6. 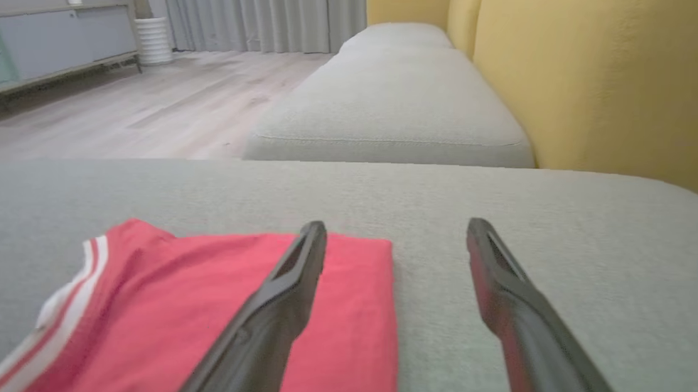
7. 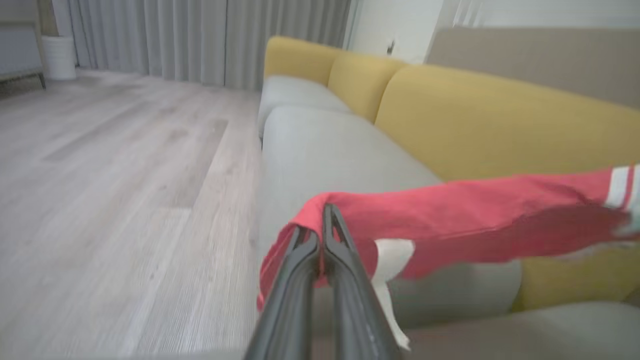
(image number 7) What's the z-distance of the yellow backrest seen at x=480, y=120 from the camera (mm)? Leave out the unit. 749
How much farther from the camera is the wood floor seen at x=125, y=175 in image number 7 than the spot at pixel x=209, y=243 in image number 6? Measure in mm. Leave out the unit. 840
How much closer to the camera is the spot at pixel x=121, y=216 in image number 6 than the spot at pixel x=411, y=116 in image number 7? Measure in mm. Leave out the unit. 742
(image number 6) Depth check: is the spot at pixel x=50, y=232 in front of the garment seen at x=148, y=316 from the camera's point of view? No
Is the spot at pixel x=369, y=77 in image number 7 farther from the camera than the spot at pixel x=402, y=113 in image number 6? Yes
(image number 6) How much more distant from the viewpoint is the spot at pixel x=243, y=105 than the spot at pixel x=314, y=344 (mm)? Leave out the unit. 1919
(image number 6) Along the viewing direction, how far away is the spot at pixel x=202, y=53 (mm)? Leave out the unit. 3840
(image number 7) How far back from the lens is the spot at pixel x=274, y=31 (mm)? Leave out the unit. 2982
